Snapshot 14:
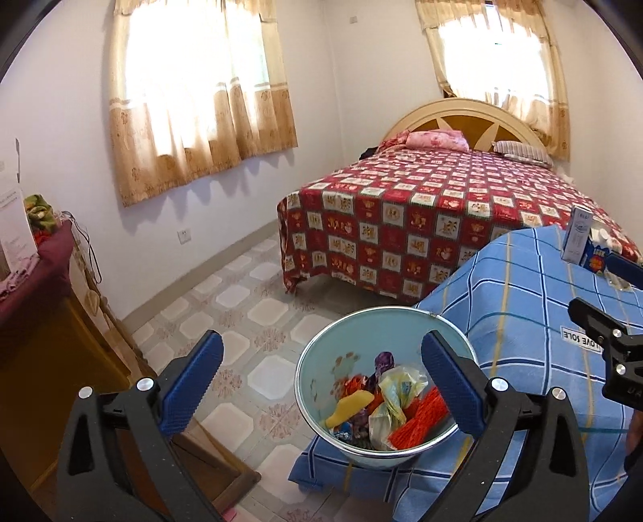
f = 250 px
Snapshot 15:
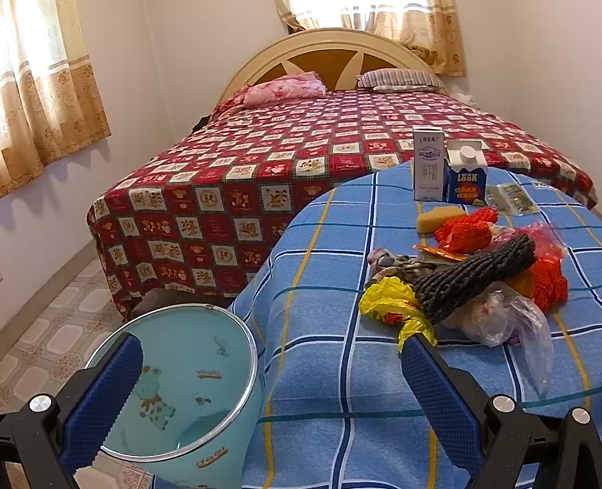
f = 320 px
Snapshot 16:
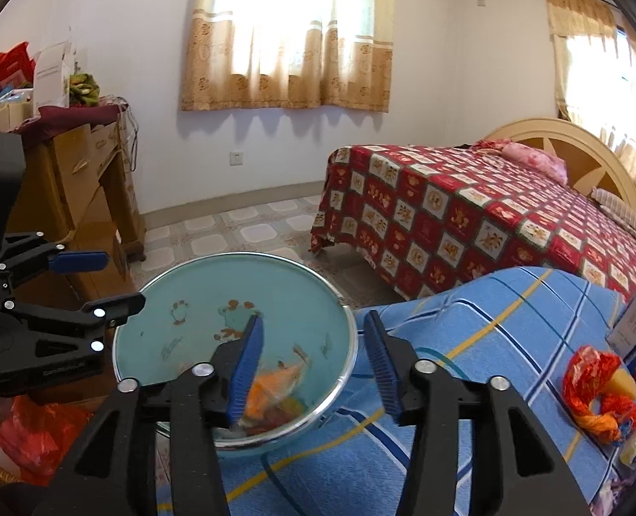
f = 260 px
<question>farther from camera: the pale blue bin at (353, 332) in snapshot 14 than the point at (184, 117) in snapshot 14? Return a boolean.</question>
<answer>False</answer>
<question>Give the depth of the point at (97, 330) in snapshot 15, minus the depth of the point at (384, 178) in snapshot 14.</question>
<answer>7.5 inches</answer>
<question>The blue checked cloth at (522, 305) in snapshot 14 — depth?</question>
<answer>10.9 inches</answer>
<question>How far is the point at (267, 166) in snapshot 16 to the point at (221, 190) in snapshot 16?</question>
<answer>13.6 inches</answer>
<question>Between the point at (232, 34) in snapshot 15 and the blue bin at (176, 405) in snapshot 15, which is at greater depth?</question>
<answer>The point at (232, 34) in snapshot 15</answer>
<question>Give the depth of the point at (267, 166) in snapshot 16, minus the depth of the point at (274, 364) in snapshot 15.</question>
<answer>53.1 inches</answer>
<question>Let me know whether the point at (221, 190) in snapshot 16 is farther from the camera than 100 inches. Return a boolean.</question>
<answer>False</answer>
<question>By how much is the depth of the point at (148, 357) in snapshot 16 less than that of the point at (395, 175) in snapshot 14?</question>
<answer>33.6 inches</answer>
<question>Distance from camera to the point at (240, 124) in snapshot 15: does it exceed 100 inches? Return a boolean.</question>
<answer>False</answer>
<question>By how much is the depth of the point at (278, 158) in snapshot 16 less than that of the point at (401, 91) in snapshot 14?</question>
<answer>15.6 inches</answer>
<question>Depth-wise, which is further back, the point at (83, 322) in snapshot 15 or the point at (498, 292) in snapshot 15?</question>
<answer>The point at (83, 322) in snapshot 15</answer>
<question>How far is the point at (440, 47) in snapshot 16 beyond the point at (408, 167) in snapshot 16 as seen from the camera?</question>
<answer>40.0 inches</answer>
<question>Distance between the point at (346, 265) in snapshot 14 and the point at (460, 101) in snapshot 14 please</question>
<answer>86.8 inches</answer>
